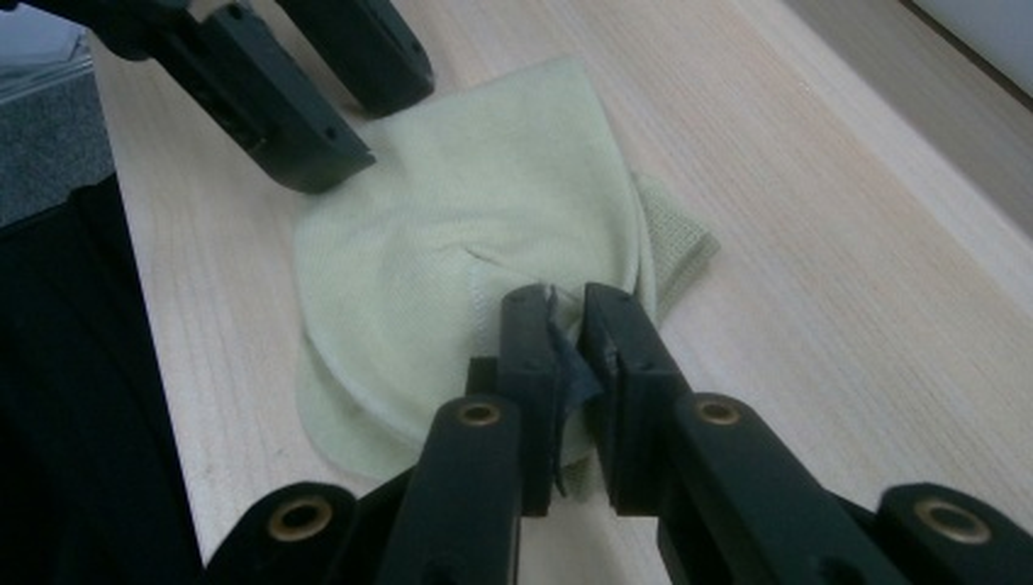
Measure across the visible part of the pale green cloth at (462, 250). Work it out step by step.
True size ≈ 8.5 cm
Edges: (306, 345), (619, 156)
Size in the image = √((619 − 306)² + (345 − 156)²) = 366 px
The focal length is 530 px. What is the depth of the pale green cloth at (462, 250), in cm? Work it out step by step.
Distance = focal length × true size ÷ size in the image = 530 × 8.5 ÷ 366 = 12.3 cm
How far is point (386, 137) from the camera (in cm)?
14.4
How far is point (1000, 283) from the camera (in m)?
0.129
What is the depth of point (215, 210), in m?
0.143
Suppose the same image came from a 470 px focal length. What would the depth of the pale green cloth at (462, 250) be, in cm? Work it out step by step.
Distance = focal length × true size ÷ size in the image = 470 × 8.5 ÷ 366 = 10.9 cm
